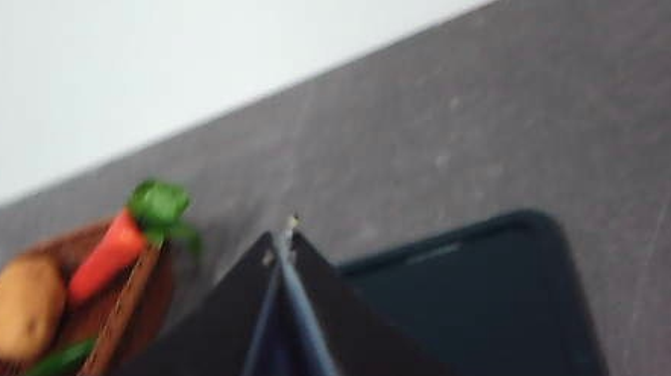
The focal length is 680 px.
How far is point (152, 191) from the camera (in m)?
0.532
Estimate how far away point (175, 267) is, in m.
0.611
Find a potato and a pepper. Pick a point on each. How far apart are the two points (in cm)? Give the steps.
Potato: at (23, 302), depth ≈ 54.4 cm
Pepper: at (61, 363), depth ≈ 52.0 cm
Difference across the image ≈ 5.5 cm
Depth difference = 54.4 − 52.0 = 2.4 cm
Distance = √(difference across the image² + depth difference²) = √(5.5² + 2.4²) = 6.0 cm
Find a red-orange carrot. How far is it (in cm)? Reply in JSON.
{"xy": [122, 244], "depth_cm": 54.0}
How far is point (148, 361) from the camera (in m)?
0.084
